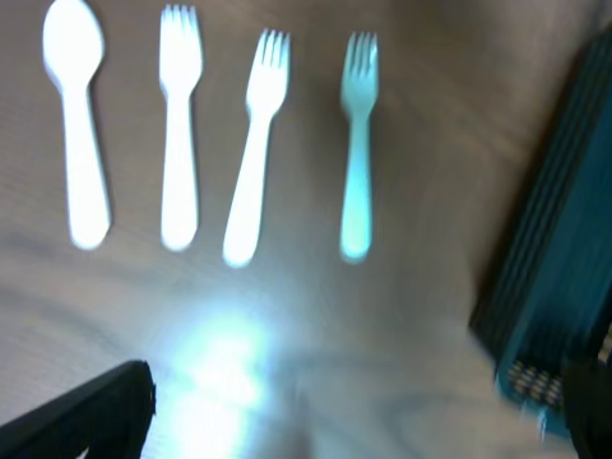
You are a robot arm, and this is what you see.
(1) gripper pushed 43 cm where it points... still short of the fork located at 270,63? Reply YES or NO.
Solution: NO
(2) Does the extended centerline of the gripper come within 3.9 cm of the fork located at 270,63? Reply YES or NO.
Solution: NO
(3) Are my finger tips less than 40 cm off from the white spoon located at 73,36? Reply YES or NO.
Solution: YES
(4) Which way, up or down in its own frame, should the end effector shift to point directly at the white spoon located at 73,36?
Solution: up
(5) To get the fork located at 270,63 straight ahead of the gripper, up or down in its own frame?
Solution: up
